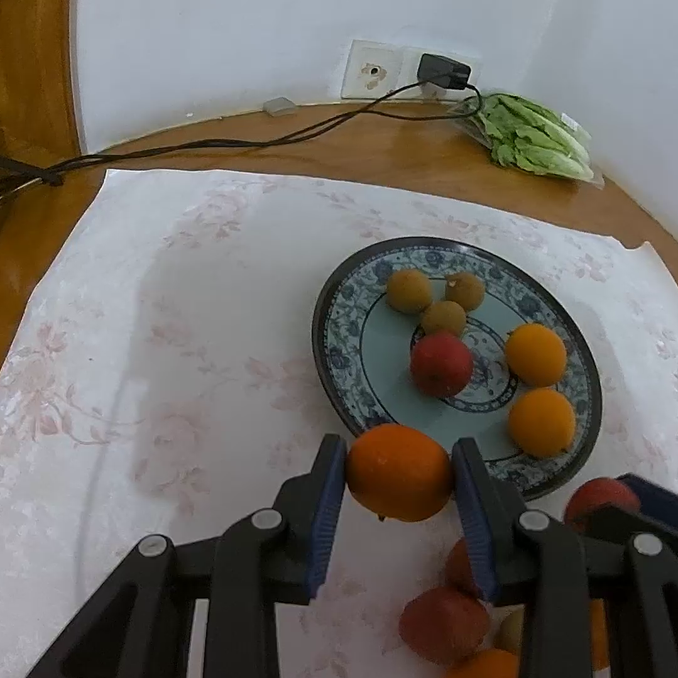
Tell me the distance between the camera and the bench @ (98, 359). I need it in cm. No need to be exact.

16 centimeters

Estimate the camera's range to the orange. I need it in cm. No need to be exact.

10 centimeters

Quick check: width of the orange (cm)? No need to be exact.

3 centimeters

